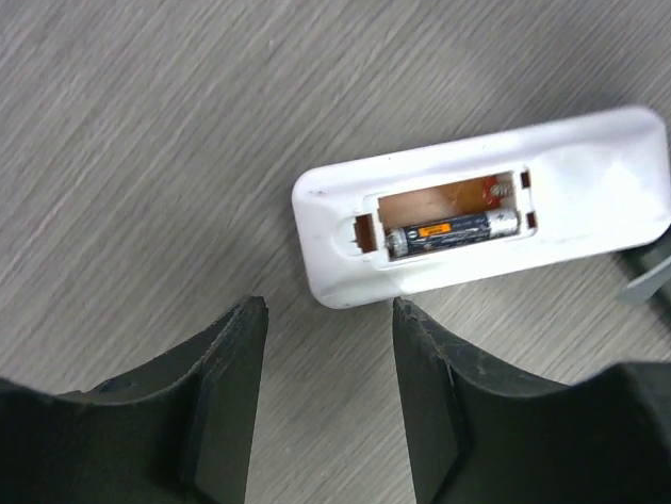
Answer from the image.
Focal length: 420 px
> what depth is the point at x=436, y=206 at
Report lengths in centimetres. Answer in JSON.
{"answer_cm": 14.1}
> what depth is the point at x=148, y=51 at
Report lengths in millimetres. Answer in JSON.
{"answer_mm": 149}
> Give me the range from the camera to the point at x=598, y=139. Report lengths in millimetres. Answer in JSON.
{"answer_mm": 140}
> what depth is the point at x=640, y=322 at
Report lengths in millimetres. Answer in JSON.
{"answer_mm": 165}
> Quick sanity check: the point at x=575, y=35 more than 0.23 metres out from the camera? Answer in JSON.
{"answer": false}
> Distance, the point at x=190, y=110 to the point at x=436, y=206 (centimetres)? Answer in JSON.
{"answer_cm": 9.4}
